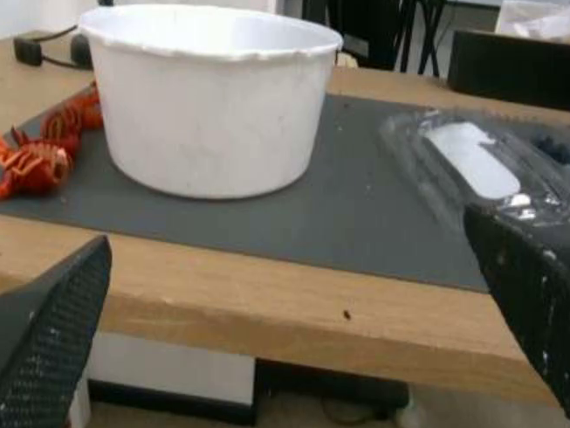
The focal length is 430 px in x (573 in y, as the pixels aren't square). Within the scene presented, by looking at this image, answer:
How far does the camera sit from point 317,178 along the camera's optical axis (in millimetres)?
383

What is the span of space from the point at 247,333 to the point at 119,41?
0.17 meters

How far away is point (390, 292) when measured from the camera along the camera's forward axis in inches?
10.34

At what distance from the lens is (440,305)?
0.848ft

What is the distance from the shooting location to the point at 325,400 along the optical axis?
4.238ft

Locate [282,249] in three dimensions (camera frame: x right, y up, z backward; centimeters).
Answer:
(-0.2, -1.7, -28.5)

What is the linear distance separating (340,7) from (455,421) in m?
1.89

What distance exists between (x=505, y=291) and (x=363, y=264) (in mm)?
175

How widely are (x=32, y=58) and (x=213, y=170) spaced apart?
47.0 cm

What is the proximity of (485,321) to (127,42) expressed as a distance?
0.25m

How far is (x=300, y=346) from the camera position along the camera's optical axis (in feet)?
0.77

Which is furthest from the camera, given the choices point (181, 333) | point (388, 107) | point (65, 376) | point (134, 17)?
point (388, 107)

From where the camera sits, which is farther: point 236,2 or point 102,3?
point 236,2

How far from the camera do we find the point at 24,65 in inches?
24.35

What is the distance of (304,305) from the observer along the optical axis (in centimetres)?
24.5

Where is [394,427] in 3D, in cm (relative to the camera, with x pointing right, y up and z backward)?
(30.9, -45.4, -125.4)

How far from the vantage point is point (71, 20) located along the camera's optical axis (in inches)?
32.81

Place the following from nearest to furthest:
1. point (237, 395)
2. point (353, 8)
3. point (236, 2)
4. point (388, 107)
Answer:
1. point (388, 107)
2. point (236, 2)
3. point (237, 395)
4. point (353, 8)

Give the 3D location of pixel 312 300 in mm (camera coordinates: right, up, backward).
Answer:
(15, -37, -248)

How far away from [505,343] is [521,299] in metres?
0.15

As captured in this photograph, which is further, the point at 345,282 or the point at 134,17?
the point at 134,17

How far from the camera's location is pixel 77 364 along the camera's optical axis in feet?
0.31

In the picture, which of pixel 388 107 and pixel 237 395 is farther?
pixel 237 395
